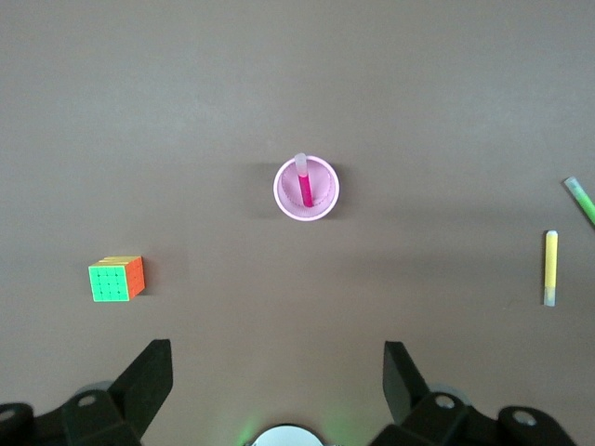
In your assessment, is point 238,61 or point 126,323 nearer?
point 238,61

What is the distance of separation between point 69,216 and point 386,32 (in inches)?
23.38

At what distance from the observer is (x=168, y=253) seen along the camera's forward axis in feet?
2.022

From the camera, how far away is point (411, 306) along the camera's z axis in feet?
2.059

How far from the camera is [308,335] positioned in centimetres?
64.2

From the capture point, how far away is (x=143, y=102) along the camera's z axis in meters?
0.567

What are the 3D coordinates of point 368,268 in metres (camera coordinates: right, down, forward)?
(0.117, 0.072, 0.615)

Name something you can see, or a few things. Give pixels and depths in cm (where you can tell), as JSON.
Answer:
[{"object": "pink marker", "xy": [306, 185], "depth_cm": 52.5}, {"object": "pink cup", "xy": [283, 190]}]

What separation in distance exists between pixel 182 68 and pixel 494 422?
1.950 ft

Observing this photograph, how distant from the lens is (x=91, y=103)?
1.865 feet

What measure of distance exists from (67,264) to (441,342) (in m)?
0.673

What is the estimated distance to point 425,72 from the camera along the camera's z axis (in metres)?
0.549

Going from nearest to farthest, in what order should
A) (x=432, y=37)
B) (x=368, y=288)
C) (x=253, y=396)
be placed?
(x=432, y=37) → (x=368, y=288) → (x=253, y=396)

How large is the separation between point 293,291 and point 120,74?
44.6 cm

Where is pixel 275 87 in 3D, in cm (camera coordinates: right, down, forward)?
(-3.8, -21.6, 55.9)

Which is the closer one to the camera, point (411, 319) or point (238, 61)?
point (238, 61)

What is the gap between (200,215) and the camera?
0.602 m

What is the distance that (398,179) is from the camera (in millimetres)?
584
